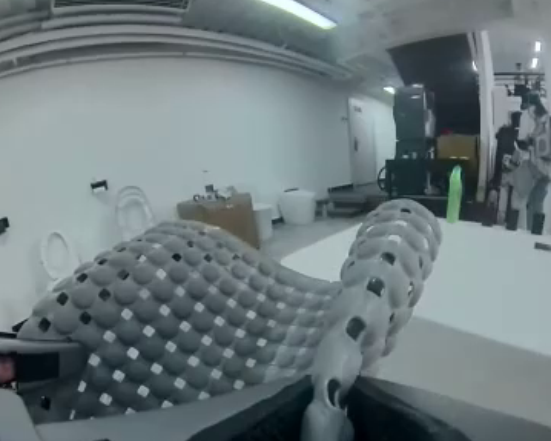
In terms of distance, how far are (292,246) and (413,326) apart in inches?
86.22

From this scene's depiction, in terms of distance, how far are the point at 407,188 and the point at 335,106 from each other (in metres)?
2.38

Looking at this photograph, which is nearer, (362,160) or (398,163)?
(398,163)

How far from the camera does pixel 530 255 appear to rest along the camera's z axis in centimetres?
40.2

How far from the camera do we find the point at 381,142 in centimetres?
545.5

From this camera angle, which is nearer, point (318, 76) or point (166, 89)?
point (166, 89)

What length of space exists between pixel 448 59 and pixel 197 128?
359.1 centimetres

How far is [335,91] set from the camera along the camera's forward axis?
4.25m

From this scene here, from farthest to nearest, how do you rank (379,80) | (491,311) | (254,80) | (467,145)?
(379,80), (254,80), (467,145), (491,311)

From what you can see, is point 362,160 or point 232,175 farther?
point 362,160

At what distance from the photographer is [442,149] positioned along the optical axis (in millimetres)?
2450

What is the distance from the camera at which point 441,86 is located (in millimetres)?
2945

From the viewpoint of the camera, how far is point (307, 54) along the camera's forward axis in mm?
3237

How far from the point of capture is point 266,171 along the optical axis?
137.06 inches

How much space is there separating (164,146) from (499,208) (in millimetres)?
3693

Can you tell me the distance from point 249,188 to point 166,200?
1103 mm

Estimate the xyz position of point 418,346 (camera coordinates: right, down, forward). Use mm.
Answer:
(248, 224, 318)

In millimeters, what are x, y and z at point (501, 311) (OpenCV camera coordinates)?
(399, 151, 265)

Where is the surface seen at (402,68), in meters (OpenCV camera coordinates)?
(1.871, -2.580, 3.141)

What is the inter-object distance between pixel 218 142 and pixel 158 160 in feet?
2.53

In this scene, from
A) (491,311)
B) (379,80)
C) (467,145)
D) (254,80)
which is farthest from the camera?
(379,80)

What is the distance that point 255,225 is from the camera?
2.58 metres

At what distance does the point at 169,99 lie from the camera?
2.61m
